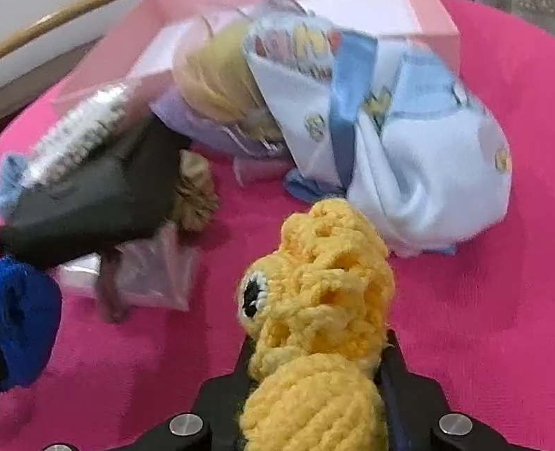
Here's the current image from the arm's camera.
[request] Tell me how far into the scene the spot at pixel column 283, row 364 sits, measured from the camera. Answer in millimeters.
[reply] 89 millimeters
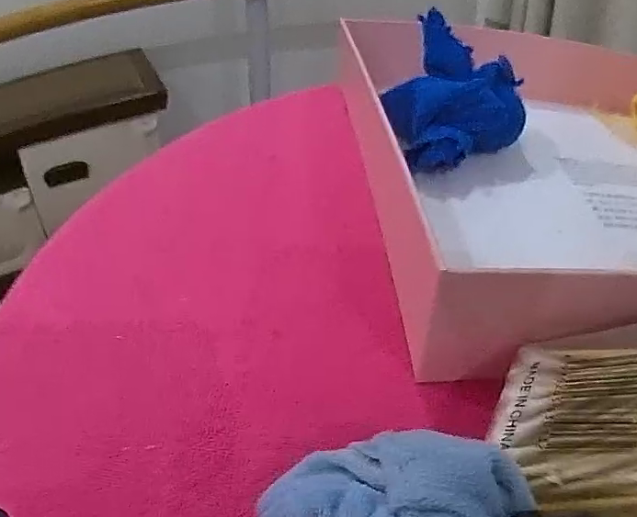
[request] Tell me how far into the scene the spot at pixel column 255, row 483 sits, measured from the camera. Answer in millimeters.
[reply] 185 millimeters
